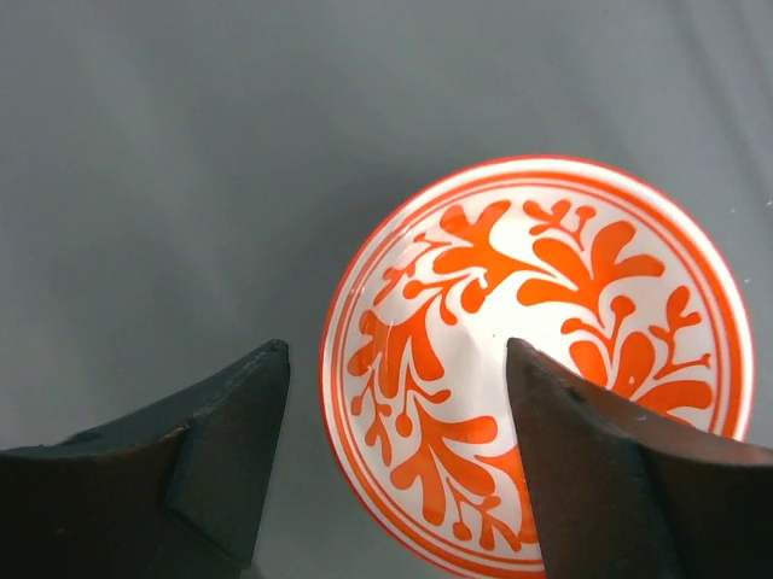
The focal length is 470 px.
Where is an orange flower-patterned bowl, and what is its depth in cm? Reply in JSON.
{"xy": [562, 253], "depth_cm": 15.4}
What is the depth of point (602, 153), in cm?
17.8
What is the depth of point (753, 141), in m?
0.179
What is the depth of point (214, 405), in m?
0.091
